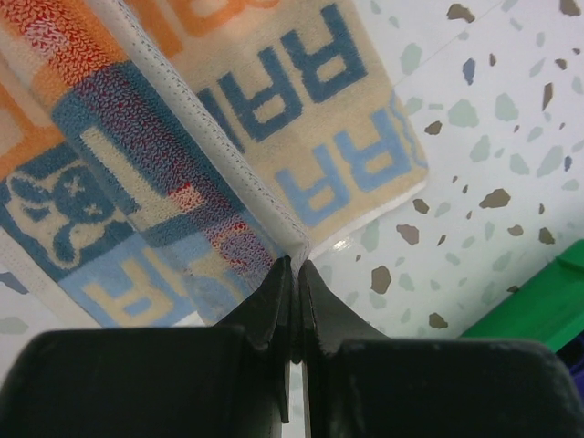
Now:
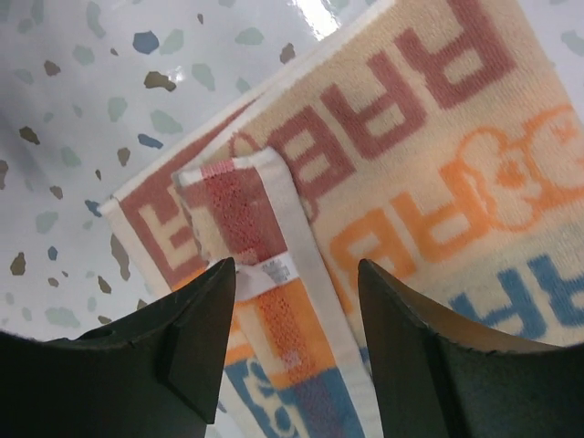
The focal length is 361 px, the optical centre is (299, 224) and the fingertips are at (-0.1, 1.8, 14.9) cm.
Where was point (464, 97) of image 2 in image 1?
out of view
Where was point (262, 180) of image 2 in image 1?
out of view
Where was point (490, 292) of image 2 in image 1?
[254, 72]
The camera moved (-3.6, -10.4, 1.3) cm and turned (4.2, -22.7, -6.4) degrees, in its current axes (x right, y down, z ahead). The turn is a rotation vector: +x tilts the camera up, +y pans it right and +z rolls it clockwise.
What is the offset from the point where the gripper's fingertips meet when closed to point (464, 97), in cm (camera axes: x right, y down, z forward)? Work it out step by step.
Same point in image 1: out of view, so can't triangulate
Depth by eye ~ 17.2 cm
Right of the camera ~ 8.0 cm
Down from the camera ~ -6.2 cm
From the fingertips = (right, down, depth) - fingertips = (8.0, -6.2, 17.2) - (-0.1, 1.8, 14.9) = (8.1, -8.0, 2.3) cm
Between the fingers? no
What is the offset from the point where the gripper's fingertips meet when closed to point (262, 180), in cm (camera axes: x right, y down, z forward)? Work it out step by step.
Same point in image 1: out of view, so can't triangulate
Depth by eye ~ 18.6 cm
Right of the camera = (x - centre x) * depth / focal length = (262 - 299) * 18.6 / 361 = -1.9 cm
Down from the camera = (y - centre y) * depth / focal length = (180 - 224) * 18.6 / 361 = -2.3 cm
From the fingertips = (right, down, depth) - fingertips = (-1.9, -2.3, 18.6) - (-0.1, 1.8, 14.9) = (-1.8, -4.1, 3.7) cm
Between the fingers? no
